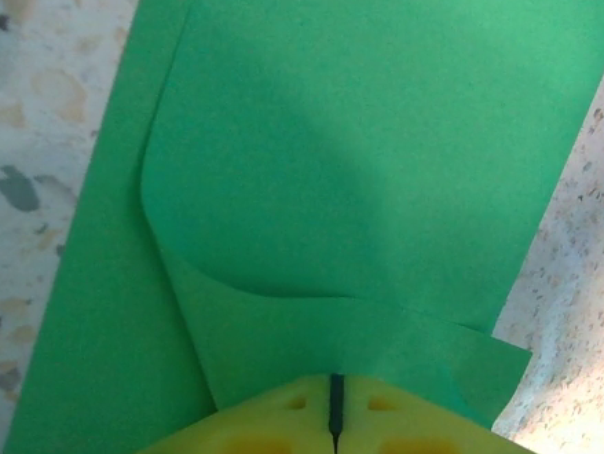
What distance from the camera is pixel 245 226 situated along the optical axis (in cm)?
7.4

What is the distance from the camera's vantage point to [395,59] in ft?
0.259

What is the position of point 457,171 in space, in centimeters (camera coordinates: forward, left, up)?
(9.7, -2.9, 1.0)

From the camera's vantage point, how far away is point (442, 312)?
109 millimetres

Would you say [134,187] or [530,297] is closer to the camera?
[134,187]

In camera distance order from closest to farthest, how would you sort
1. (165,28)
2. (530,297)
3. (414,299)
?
1. (165,28)
2. (414,299)
3. (530,297)

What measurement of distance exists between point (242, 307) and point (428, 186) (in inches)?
1.55

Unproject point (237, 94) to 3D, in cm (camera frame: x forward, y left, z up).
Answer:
(6.6, 0.8, 1.6)

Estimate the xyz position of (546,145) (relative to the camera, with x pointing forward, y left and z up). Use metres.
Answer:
(0.111, -0.053, 0.018)

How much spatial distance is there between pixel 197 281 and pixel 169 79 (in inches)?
1.02

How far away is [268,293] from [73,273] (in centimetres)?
2.9

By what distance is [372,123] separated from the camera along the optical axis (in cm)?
8.1

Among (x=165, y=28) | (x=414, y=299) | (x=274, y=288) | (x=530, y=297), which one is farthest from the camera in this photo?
(x=530, y=297)

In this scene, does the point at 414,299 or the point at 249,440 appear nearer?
the point at 249,440

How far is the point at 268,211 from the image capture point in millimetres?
75

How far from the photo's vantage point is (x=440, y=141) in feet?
0.299

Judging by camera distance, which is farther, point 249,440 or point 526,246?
point 526,246

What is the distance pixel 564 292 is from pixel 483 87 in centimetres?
7.7

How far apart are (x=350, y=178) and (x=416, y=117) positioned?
0.62 inches

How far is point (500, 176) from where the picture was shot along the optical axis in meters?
0.105

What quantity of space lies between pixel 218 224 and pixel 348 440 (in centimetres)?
3.2

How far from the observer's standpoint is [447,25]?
83mm

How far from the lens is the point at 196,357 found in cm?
7.6
